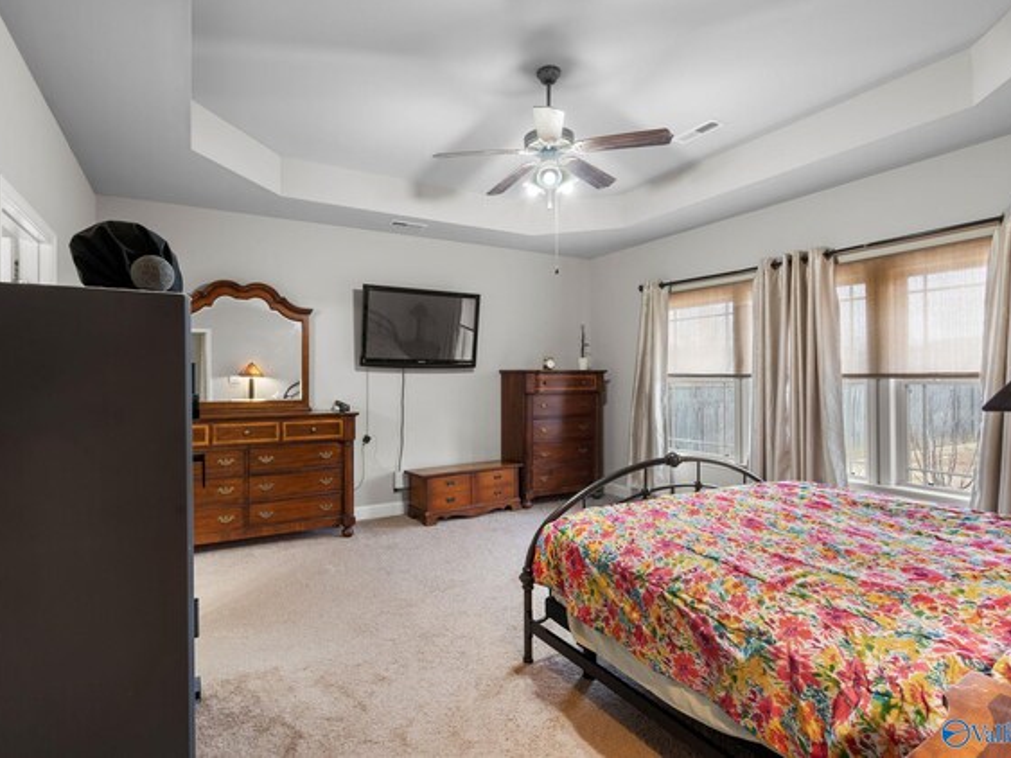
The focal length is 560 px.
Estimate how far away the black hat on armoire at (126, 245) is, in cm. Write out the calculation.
Opposite edges: (69, 251), (177, 258)
Actual size: about 31.0 cm
Size in pixels = sqrt((177 - 69)^2 + (258 - 251)^2) = 108 px
Distance = focal length * actual size / size in pixels = 560 * 31.0 / 108 = 160.7 cm
